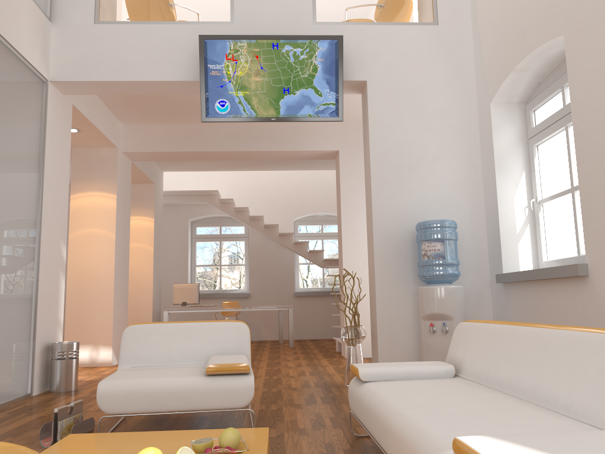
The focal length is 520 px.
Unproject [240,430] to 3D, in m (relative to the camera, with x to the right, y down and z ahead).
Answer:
(-0.31, 1.02, 2.64)

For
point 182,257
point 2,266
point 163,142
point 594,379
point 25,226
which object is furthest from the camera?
point 182,257

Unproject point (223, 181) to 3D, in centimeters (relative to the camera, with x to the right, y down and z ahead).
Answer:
(-176, -100, 1160)

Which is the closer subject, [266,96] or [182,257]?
[266,96]

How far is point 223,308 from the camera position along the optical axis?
9084 millimetres

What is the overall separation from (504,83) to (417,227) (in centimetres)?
151

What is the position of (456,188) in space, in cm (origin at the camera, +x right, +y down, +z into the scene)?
(153, -38, 519)

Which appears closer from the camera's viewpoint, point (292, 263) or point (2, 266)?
point (2, 266)

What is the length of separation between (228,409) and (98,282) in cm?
463

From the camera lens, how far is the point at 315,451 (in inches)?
109

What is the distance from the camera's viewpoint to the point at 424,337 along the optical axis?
15.2ft

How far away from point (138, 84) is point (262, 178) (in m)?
6.43

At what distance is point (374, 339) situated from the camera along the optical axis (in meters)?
5.08

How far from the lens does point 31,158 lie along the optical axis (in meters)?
4.79

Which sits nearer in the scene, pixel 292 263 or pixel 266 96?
pixel 266 96

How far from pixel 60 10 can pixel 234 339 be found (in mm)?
3854

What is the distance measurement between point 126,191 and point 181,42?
3135 mm

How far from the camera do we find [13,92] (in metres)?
4.49

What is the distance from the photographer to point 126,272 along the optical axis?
771 cm

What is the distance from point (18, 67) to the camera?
15.0ft

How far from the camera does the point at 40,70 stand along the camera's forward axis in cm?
497

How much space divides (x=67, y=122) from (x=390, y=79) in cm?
344

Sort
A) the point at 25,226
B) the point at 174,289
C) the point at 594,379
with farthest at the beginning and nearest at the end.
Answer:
the point at 174,289 → the point at 25,226 → the point at 594,379
